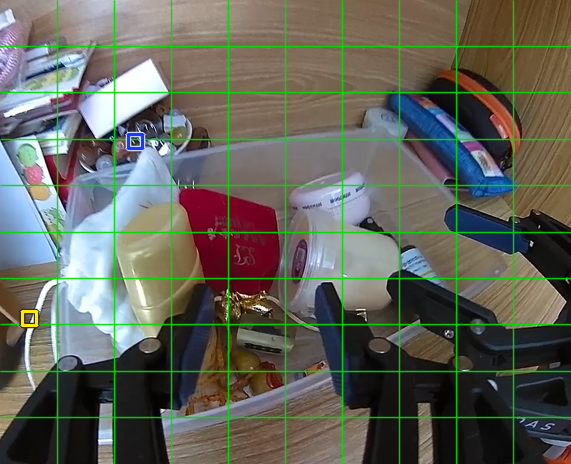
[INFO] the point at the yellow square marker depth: 15.1 cm
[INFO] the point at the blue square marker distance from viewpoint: 20.3 cm
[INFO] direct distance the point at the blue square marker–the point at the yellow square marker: 17.4 cm
